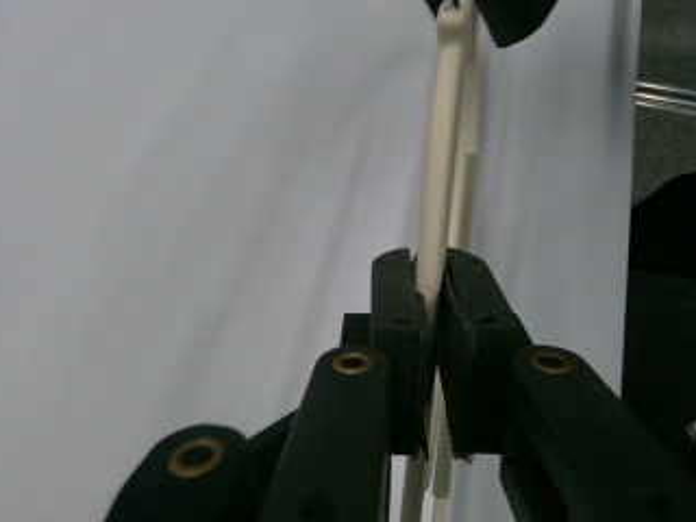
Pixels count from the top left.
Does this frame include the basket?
No.
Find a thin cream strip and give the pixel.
(440, 162)
